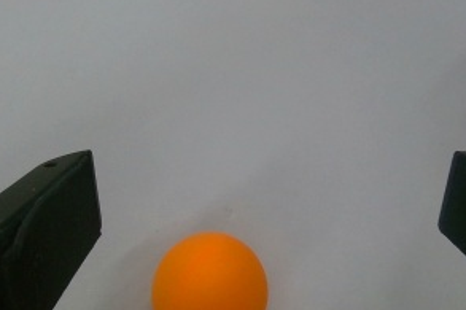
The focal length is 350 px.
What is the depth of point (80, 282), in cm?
13.6
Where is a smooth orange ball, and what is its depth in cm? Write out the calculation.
Position in the image: (210, 282)
Opposite edges: (153, 290), (266, 290)
Apparent size = 266 − 153 = 113 px
True size ≈ 3.8 cm
Depth = focal length × true size ÷ apparent size = 350 × 3.8 ÷ 113 = 11.8 cm
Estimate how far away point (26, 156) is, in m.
0.163
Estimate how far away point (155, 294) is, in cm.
11.3
